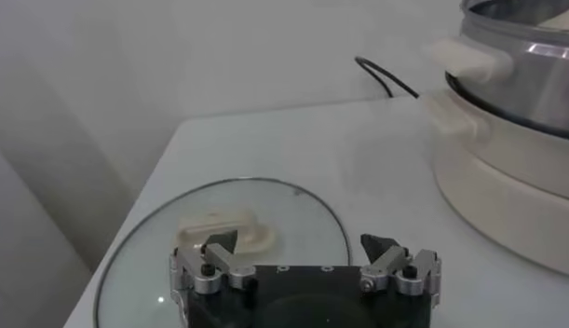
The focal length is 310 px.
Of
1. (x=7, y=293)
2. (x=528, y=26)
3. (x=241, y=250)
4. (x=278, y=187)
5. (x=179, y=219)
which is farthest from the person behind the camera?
(x=7, y=293)

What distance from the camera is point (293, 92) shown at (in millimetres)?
638

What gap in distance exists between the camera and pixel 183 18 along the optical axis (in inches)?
21.65

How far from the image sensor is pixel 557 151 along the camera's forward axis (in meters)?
0.246

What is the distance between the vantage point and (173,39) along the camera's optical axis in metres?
0.569

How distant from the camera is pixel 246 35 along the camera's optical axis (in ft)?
1.877

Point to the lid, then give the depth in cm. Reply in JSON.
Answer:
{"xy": [264, 201], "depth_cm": 41.8}

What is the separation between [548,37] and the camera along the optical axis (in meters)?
0.227

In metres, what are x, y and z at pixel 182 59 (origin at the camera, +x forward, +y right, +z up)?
(0.590, -0.198, 0.202)

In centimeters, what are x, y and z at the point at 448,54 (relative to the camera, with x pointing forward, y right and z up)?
(28.1, 15.1, 10.1)

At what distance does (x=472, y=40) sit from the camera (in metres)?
0.283

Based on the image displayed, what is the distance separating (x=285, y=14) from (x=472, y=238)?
0.463 metres

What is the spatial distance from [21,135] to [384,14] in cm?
78.4

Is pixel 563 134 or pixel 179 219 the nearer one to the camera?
pixel 563 134

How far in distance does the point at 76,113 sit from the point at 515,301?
0.775 m

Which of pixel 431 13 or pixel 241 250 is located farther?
pixel 431 13

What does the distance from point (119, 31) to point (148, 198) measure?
1.065ft

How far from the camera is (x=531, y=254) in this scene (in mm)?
302
